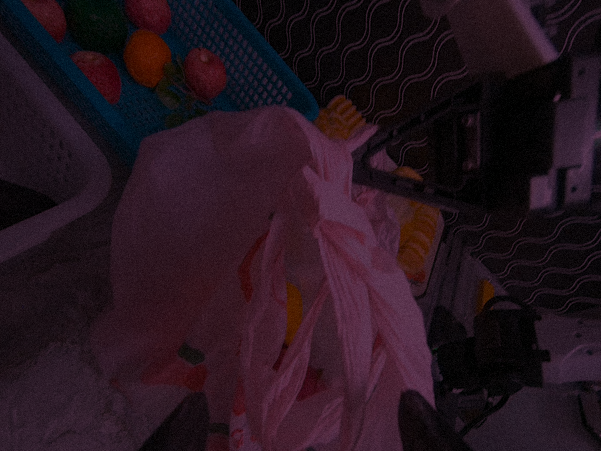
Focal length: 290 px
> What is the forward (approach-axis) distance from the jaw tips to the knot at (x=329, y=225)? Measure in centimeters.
about 3.7 centimeters
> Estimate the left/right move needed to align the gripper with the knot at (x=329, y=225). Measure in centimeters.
right by 1.0 centimeters
